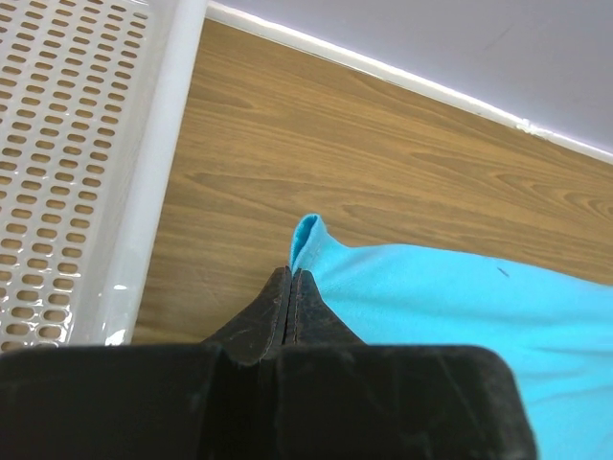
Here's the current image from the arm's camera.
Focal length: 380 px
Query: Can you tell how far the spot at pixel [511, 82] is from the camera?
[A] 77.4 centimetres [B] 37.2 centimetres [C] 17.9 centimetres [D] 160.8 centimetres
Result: [B] 37.2 centimetres
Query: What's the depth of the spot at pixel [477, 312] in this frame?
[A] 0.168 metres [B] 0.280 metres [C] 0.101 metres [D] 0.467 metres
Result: [B] 0.280 metres
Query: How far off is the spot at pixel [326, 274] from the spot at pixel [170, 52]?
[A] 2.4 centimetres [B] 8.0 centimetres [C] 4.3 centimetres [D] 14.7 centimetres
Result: [D] 14.7 centimetres
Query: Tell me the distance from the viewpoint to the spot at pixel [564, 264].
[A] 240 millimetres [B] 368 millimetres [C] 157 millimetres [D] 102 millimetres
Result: [B] 368 millimetres
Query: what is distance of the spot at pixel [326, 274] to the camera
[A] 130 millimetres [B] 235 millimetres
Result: [B] 235 millimetres
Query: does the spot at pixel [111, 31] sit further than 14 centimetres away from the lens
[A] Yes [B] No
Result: [A] Yes
